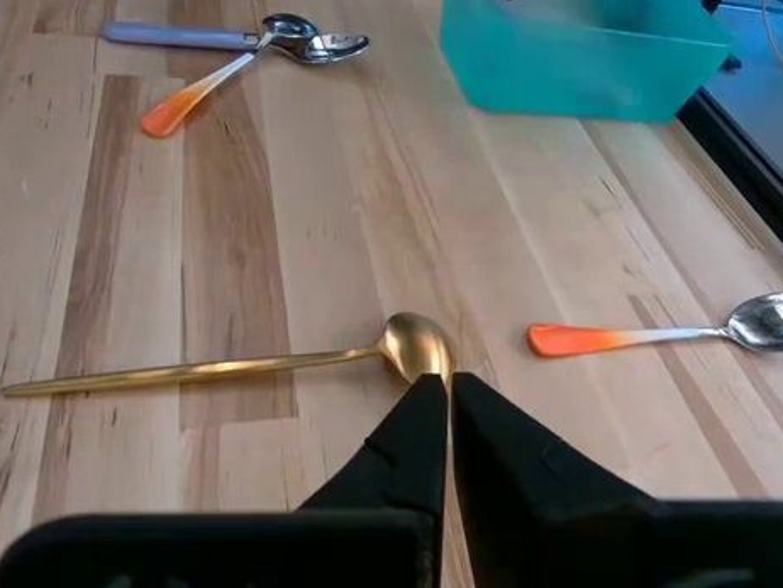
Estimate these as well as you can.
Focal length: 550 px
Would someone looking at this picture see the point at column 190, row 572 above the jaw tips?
no
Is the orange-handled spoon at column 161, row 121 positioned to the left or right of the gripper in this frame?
left
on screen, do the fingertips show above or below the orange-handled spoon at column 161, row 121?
below
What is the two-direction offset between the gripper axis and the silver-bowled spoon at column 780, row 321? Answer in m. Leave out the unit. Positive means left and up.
(-0.187, -0.052)
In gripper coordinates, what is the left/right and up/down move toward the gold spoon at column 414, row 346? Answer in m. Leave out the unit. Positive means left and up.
(0.003, -0.045)
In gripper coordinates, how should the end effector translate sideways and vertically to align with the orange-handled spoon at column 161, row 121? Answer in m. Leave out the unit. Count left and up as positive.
(0.140, 0.043)
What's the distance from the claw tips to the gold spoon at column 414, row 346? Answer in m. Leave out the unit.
0.127
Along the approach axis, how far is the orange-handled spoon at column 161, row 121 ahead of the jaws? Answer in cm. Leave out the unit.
21.9
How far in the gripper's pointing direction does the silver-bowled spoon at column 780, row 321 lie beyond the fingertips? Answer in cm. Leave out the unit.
16.5
